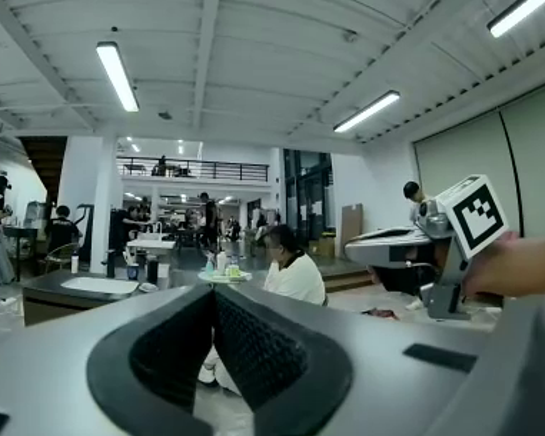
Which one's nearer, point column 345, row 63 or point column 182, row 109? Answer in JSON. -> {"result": "point column 345, row 63"}
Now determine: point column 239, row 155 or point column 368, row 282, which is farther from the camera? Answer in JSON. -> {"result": "point column 239, row 155"}
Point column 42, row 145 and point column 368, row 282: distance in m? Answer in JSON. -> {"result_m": 6.97}
